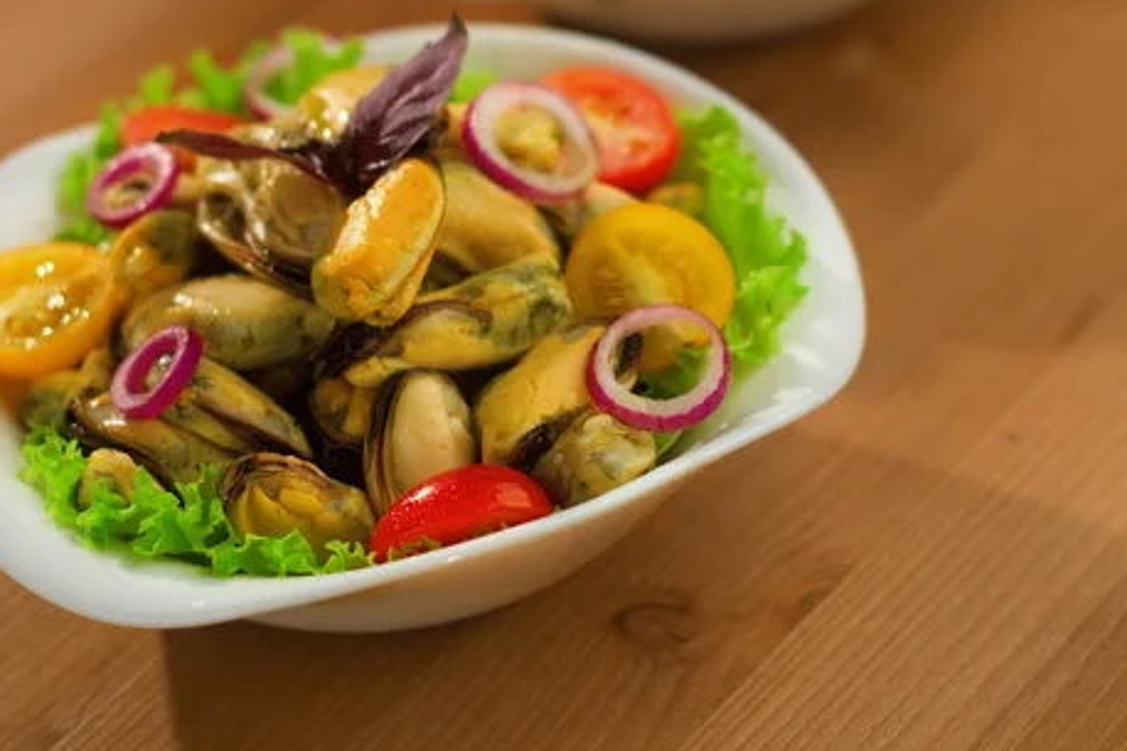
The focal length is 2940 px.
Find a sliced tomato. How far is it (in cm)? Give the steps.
Position in the image: (458, 510)
Opposite edges: (370, 538), (540, 488)
Size in pixels = sqrt((540 - 370)^2 + (538 - 488)^2) = 177 px
True size: about 3.0 cm
Depth = focal length * true size / size in pixels = 2940 * 3.0 / 177 = 49.8 cm
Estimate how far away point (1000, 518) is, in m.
0.556
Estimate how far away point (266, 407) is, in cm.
51.5
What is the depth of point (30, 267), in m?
0.540
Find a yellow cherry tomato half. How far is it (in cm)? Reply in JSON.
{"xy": [33, 309], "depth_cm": 53.2}
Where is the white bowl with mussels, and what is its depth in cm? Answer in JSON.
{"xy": [412, 579], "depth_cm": 49.5}
